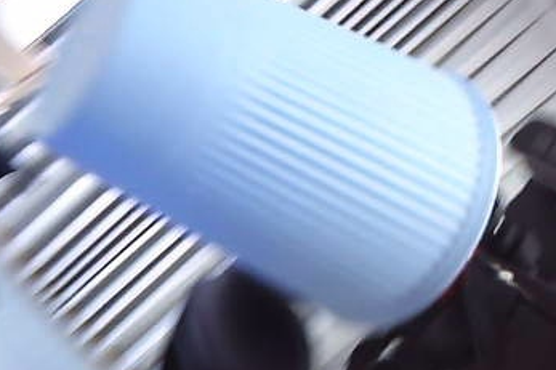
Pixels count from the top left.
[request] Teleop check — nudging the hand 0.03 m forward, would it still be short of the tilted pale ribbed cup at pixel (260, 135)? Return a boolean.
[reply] true
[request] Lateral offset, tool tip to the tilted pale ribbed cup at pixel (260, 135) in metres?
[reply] right by 0.009
